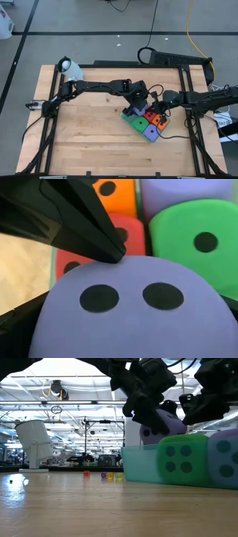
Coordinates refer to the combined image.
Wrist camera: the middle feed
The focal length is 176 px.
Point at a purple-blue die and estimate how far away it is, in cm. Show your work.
Location: (139, 312)
Opposite edges: (42, 306), (228, 306)
Span in the image = 228 − 42 = 186 px
True span ≈ 7.7 cm
Depth = focal length × true span / span in the image = 176 × 7.7 / 186 = 7.3 cm
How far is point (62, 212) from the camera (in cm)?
8.0
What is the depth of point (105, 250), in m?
0.088
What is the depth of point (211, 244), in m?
0.124
